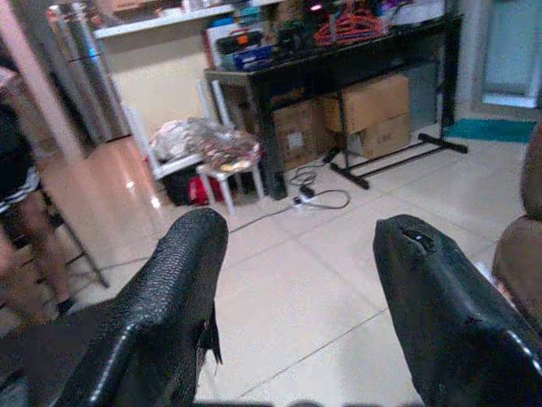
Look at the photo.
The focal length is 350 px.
I'm wondering how far pixel (175, 231) is from pixel (152, 287). Give it in metres.
Answer: ~0.022 metres
Where along the depth axis is pixel (175, 231), counting from the camera in metres?
Answer: ~0.083 metres
Please tell me the depth of pixel (364, 328) as seen from the camera. Give it in metres.
Answer: ~1.087 metres
How far from the camera would you say pixel (319, 365) is in metres?
Answer: ~1.013 metres
I'd like the distance from the camera to pixel (258, 375). Give it in metres.
Answer: ~1.025 metres
